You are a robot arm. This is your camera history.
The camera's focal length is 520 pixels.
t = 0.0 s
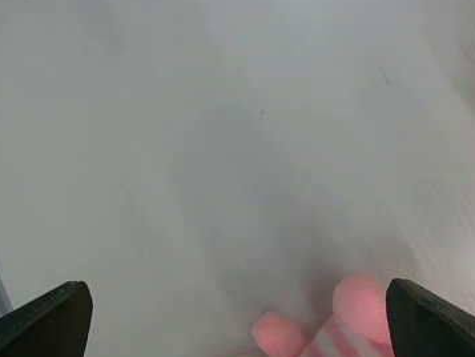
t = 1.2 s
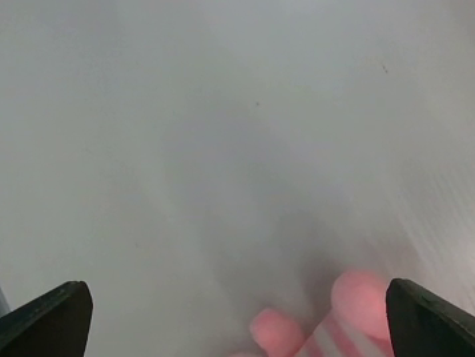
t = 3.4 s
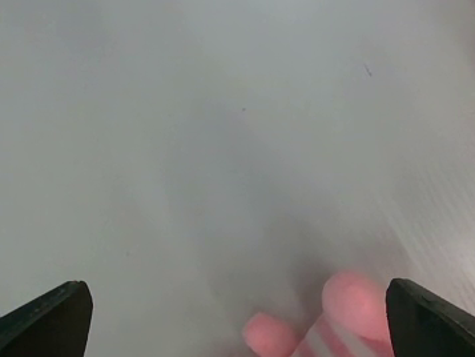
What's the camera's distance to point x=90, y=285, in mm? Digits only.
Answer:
401
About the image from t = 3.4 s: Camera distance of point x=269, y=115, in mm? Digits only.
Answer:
360
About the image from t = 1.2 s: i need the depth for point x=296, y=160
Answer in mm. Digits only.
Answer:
353
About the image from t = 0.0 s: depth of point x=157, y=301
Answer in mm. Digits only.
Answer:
389
